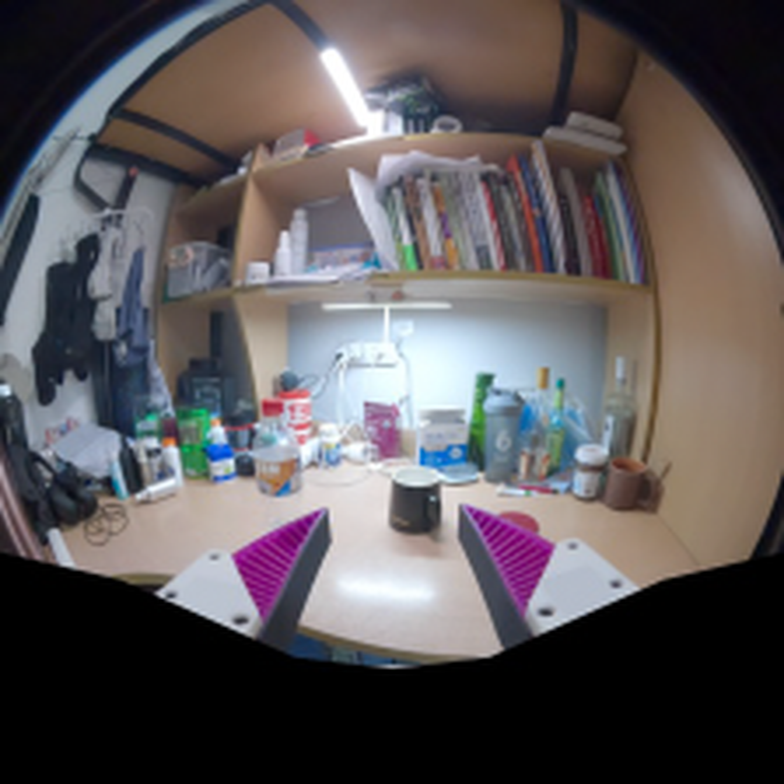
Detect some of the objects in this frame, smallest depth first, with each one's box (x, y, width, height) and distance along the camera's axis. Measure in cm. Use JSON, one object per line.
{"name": "brown mug", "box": [602, 458, 60, 53], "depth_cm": 47.1}
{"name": "book", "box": [532, 140, 35, 133], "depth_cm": 47.6}
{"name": "black mug", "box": [388, 466, 53, 66], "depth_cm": 48.9}
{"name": "book", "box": [560, 168, 32, 108], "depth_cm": 50.3}
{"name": "book", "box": [518, 158, 38, 115], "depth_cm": 51.8}
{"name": "white plastic jar", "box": [574, 444, 35, 56], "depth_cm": 54.8}
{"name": "clear glass bottle", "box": [602, 357, 35, 101], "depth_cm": 57.9}
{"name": "book", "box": [416, 178, 32, 92], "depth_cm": 59.3}
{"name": "book", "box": [455, 172, 39, 98], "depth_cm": 59.3}
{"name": "book", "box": [402, 175, 28, 95], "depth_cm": 59.6}
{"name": "blue glue bottle", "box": [206, 416, 28, 67], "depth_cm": 64.0}
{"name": "gray shaker bottle", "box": [483, 388, 42, 95], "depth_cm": 66.1}
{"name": "green glass bottle", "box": [546, 378, 21, 94], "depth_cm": 67.7}
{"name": "green glass bottle", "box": [469, 371, 25, 98], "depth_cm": 78.2}
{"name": "pink packet", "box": [364, 402, 35, 56], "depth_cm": 84.3}

